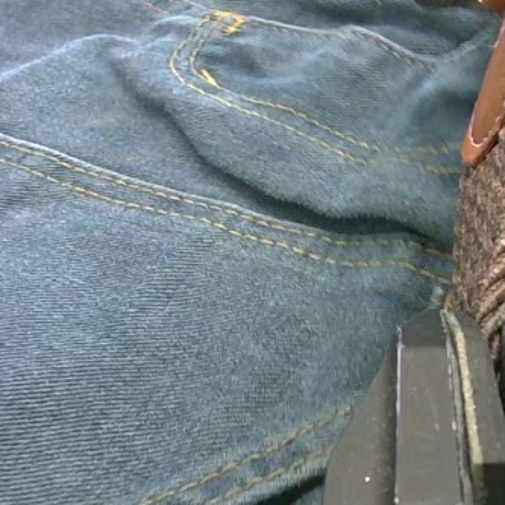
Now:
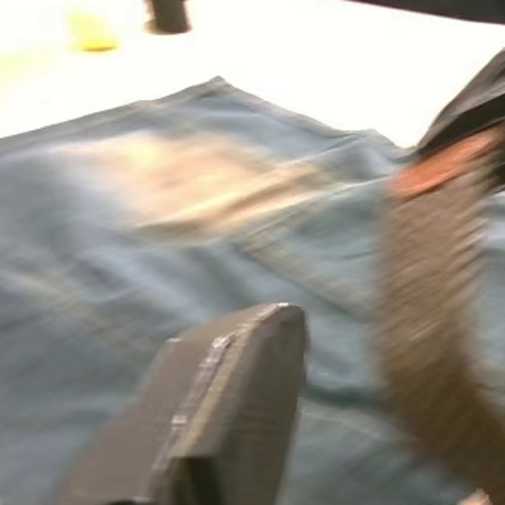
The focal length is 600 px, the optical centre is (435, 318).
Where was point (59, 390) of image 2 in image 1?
[61, 20]
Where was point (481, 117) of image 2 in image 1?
moved
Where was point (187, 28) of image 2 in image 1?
out of view
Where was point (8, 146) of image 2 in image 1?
out of view
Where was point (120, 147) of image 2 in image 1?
out of view
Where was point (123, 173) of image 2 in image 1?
out of view
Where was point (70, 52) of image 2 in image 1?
out of view
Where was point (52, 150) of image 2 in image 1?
out of view
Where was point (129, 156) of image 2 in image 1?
out of view
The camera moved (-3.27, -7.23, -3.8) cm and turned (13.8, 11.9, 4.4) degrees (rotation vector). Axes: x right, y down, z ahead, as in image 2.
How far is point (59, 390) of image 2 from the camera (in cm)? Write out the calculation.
Match in image 1: (61, 20)
Lens distortion: small
Corrected for the turn = (61, 20) rotated by (-13.8, -11.9, -4.4) degrees = (-115, 186)
Parallax in y = 186 - 390 = -204 px
Pixels from centre = 186 - 318 = -132 px
Depth = (focal length · move down - pixels from centre · move ahead) / parallax = (600 · (-7.23) - (-132) · (-3.8)) / (-204) = (-4338 - 501.6) / (-204) = -4839.6 / (-204) = 23.7 cm
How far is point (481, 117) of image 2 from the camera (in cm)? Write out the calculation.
Match in image 1: it moved, so can't triangulate
Estimated depth ≈ 16.6 cm
